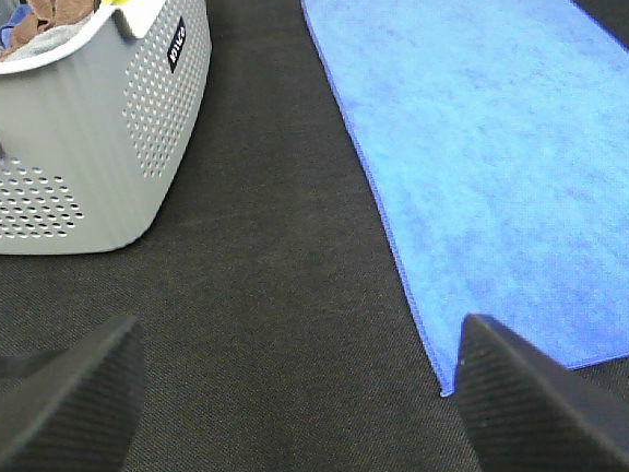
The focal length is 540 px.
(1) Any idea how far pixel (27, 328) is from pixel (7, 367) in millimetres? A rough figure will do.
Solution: 31 mm
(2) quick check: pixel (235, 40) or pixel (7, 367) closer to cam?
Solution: pixel (7, 367)
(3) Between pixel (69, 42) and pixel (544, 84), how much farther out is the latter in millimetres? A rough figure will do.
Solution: 256 mm
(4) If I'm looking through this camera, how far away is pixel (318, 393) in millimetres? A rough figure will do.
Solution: 371 mm
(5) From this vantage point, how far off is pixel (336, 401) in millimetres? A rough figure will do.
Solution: 368 mm
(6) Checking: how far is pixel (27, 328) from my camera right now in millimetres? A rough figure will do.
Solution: 404 mm
